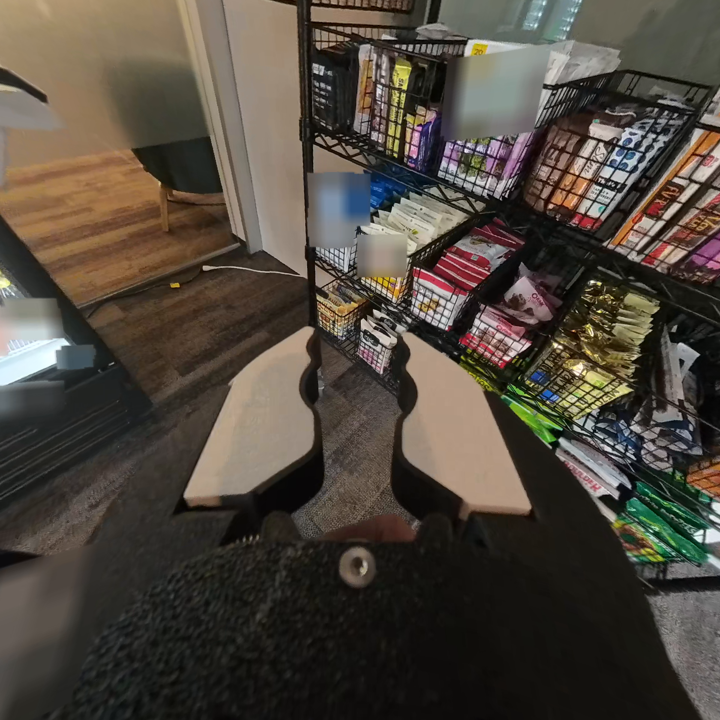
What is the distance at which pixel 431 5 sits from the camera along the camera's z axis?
734mm

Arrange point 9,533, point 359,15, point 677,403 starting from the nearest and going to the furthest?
point 677,403 → point 359,15 → point 9,533

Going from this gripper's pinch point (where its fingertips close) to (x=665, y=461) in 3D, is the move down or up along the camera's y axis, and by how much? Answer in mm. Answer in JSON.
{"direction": "down", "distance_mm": 194}

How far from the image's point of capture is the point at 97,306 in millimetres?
1633

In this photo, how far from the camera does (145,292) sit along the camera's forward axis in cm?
173.8

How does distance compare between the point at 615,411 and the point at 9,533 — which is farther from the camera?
the point at 9,533

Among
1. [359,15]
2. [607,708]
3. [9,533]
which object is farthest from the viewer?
[9,533]

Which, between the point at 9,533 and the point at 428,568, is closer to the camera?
the point at 428,568

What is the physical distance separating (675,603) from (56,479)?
7.334 feet

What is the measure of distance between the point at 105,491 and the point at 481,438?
57.28 inches

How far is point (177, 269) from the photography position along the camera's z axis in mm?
1868

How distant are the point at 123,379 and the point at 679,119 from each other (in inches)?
55.70

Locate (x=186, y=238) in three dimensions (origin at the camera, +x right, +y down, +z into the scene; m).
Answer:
(-1.212, -0.849, 2.115)

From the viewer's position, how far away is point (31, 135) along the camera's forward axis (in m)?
1.183

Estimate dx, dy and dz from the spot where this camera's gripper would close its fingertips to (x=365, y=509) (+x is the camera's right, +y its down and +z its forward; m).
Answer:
(0.020, 0.573, 0.996)

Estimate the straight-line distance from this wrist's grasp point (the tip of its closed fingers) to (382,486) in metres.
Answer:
1.174

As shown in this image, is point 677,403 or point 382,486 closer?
point 677,403

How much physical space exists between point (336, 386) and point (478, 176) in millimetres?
1107

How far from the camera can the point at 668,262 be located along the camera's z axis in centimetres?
40.3

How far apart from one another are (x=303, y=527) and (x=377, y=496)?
0.293 meters

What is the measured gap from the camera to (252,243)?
6.627ft

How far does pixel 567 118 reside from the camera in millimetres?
417

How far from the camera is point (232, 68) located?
139.4 cm

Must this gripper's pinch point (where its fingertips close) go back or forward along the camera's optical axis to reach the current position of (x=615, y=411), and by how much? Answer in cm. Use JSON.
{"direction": "forward", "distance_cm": 43.7}

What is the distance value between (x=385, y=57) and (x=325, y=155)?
935 millimetres

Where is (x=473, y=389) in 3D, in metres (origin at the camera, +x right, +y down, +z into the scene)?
(0.035, 0.009, 0.093)

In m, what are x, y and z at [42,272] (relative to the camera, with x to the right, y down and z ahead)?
(-0.775, -0.213, 0.736)
